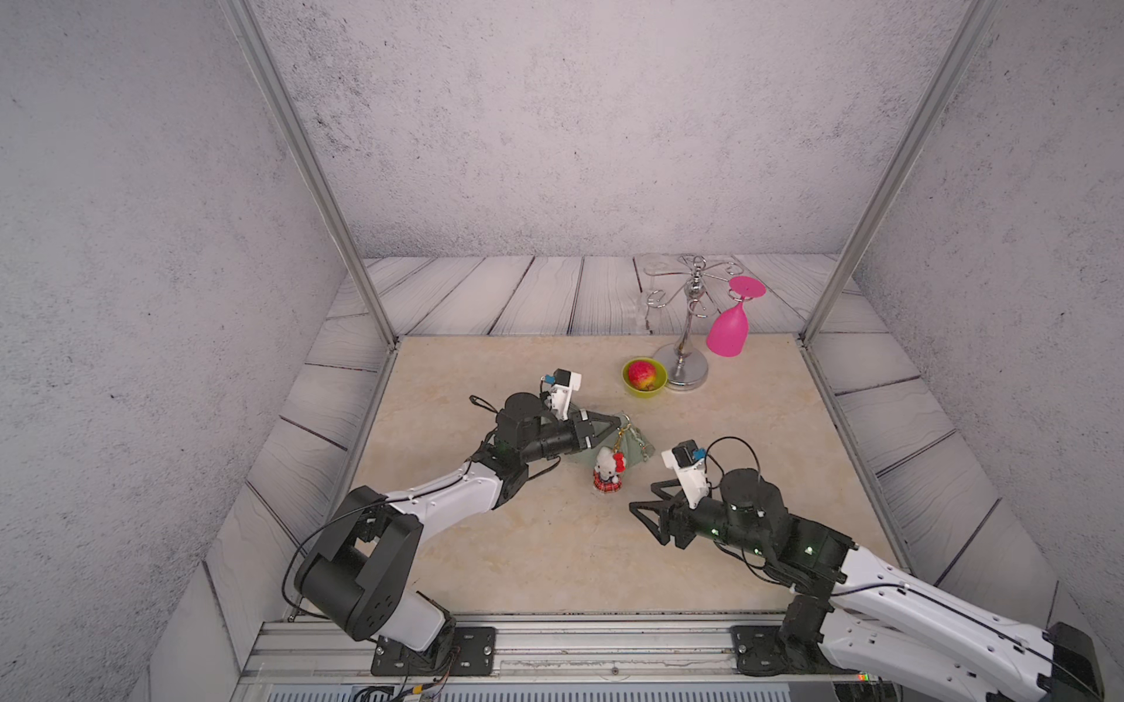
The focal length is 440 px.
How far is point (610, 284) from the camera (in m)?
1.14
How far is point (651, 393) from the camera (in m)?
1.08
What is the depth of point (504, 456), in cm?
67.7
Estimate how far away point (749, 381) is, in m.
1.13
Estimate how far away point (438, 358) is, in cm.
120.0
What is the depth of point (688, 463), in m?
0.63
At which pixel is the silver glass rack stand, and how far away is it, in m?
(682, 365), 1.146 m
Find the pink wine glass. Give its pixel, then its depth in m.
(726, 334), 0.991 m
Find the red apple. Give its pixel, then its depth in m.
(642, 374), 1.077 m
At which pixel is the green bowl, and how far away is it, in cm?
(644, 378), 106.8 cm
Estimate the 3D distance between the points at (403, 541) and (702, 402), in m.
0.82
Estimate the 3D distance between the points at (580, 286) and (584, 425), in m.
0.51
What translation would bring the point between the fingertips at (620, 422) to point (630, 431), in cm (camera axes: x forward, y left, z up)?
1.6, -2.1, -1.8
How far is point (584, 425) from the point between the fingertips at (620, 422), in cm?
7.8
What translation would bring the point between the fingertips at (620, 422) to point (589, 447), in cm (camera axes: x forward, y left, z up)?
-5.1, 5.6, -3.6
